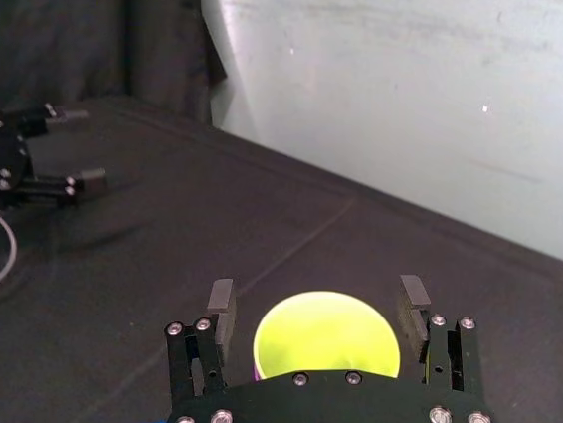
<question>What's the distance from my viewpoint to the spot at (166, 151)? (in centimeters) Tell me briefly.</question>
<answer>I'd say 55.7 cm.</answer>
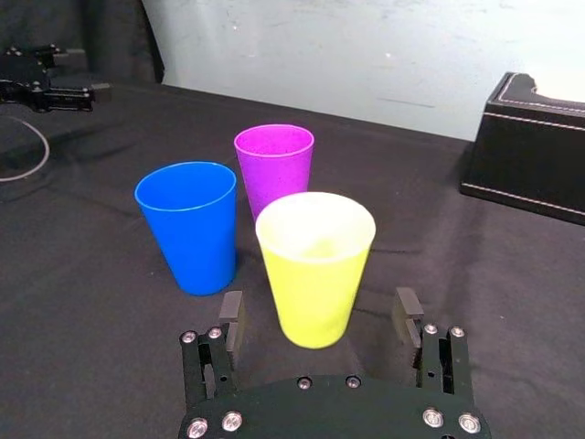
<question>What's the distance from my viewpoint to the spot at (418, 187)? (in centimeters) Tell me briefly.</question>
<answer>I'd say 38.3 cm.</answer>
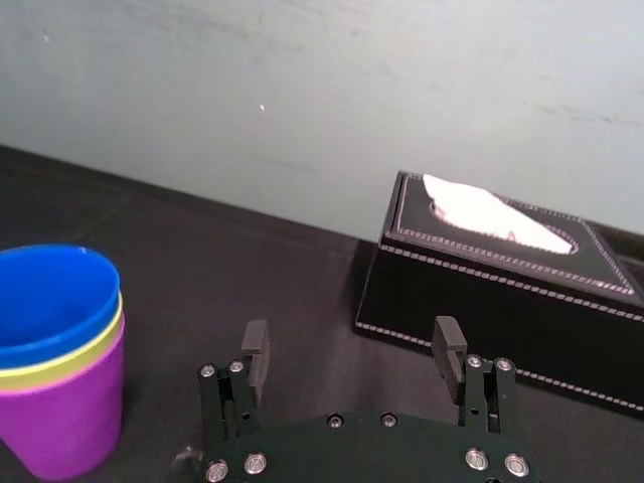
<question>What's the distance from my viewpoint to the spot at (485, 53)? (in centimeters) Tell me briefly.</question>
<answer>I'd say 54.3 cm.</answer>
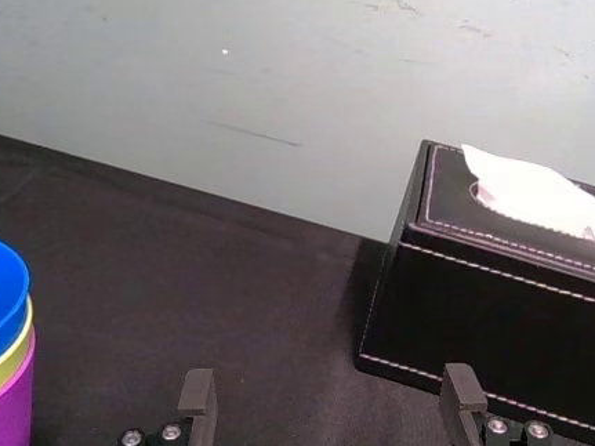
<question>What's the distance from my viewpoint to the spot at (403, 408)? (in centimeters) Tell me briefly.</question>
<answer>I'd say 28.0 cm.</answer>
